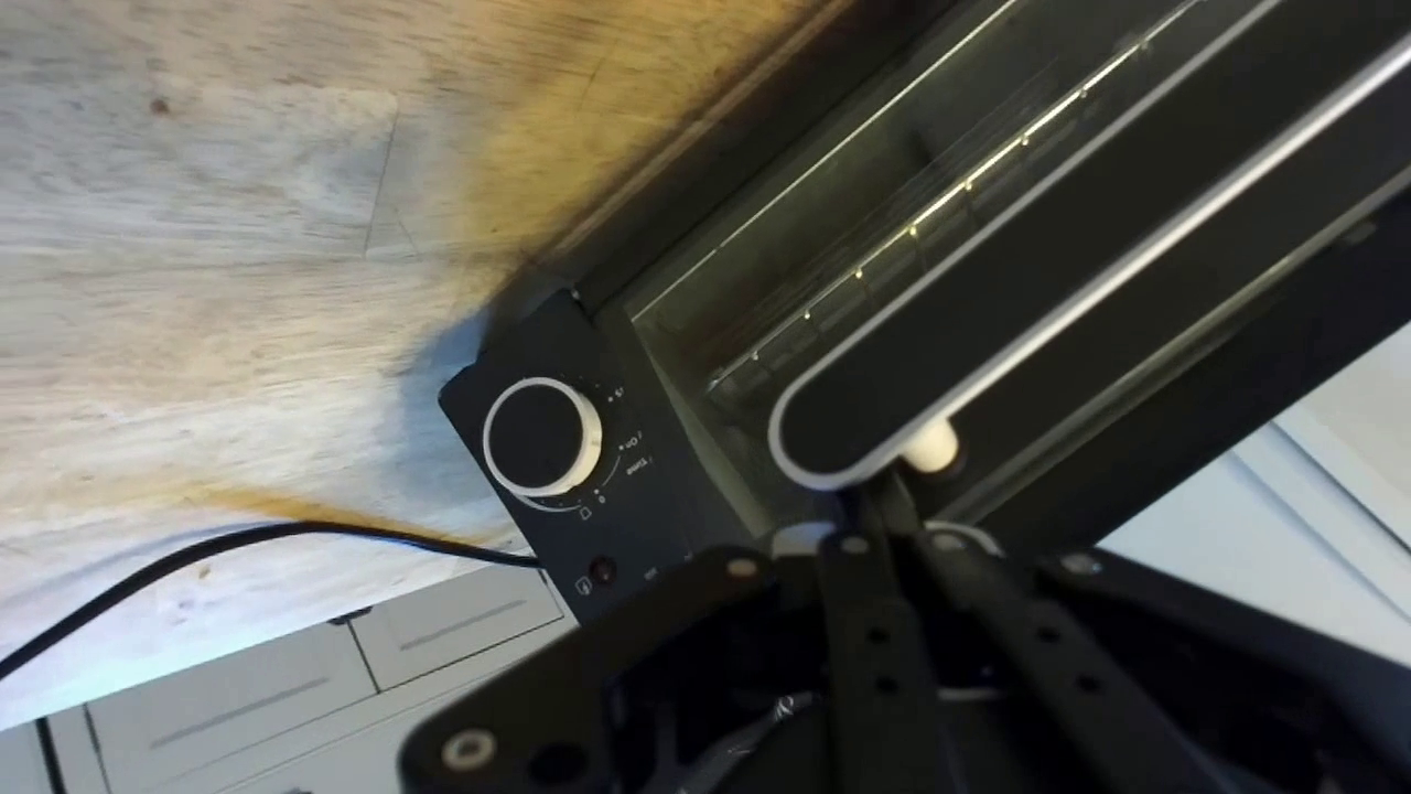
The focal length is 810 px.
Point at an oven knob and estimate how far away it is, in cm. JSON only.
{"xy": [541, 439], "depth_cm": 28.8}
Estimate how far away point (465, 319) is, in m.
0.328
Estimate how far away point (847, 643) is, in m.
0.095
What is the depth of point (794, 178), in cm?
30.1
